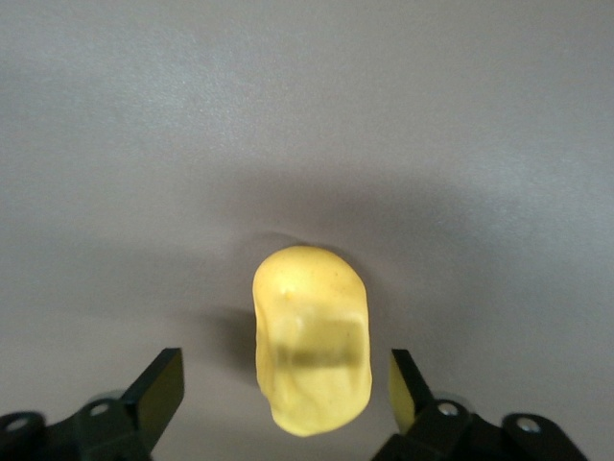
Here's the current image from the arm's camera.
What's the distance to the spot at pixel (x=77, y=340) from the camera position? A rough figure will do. 200 millimeters
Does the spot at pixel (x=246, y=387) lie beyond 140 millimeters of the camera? Yes
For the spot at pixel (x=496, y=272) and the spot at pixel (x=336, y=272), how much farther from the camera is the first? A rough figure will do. 36 millimeters
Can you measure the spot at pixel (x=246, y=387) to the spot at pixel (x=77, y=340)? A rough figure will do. 95 millimeters
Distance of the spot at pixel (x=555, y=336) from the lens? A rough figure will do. 204 millimeters
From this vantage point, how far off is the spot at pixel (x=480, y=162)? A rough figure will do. 184 millimeters
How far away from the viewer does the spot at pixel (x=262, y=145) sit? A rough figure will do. 180 millimeters
